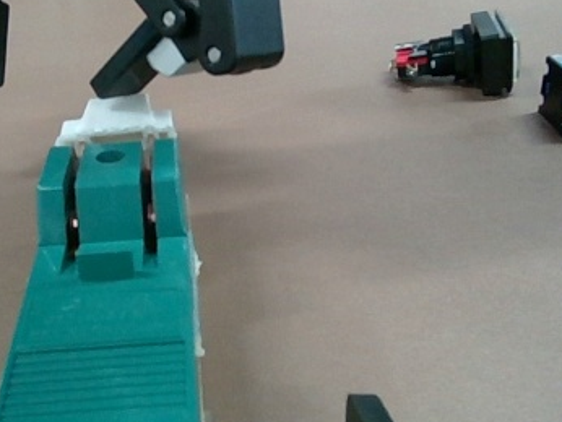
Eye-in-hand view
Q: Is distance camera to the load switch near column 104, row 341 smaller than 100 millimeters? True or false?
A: False.
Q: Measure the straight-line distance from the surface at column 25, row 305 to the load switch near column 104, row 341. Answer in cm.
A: About 2.6 centimeters.
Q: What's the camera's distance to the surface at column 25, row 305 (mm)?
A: About 149 millimeters.
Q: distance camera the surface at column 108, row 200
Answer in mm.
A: About 169 millimeters.
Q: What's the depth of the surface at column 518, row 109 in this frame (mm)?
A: About 333 millimeters.
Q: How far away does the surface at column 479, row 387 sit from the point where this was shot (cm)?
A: About 17.3 centimeters.
